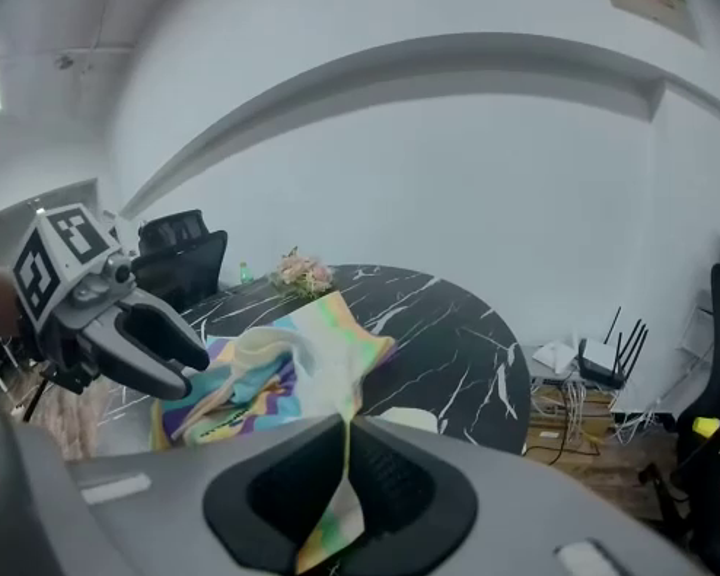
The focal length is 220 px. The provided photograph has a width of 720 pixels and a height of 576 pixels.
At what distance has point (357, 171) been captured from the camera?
0.891 m

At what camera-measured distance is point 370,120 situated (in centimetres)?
78.9

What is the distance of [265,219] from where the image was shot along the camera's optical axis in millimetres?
1182

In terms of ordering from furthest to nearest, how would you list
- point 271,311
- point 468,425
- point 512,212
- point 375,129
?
point 375,129 → point 512,212 → point 271,311 → point 468,425

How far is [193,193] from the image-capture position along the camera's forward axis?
1390 millimetres

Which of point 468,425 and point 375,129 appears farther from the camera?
point 375,129

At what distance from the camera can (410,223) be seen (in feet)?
2.910

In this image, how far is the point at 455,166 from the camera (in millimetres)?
738

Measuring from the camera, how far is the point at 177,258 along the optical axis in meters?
0.829

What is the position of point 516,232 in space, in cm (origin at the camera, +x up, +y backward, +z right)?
(21.6, -72.8, 58.6)

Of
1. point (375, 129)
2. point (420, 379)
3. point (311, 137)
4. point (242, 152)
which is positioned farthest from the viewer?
point (242, 152)

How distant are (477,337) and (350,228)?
786mm

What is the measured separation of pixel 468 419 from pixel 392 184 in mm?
860

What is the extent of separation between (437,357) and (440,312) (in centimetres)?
13.9

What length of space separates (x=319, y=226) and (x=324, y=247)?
4.06 inches

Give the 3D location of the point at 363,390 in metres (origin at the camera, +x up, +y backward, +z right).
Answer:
(-0.128, -0.259, 0.005)

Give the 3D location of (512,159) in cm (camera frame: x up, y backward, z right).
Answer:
(46.3, -64.5, 53.8)

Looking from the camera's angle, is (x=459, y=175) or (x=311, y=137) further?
(x=311, y=137)

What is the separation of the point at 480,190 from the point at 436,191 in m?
0.163

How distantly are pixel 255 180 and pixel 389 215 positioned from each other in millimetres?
798

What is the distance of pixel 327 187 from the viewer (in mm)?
970

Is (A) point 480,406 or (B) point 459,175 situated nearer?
(A) point 480,406

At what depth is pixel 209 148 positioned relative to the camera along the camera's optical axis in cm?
116.9
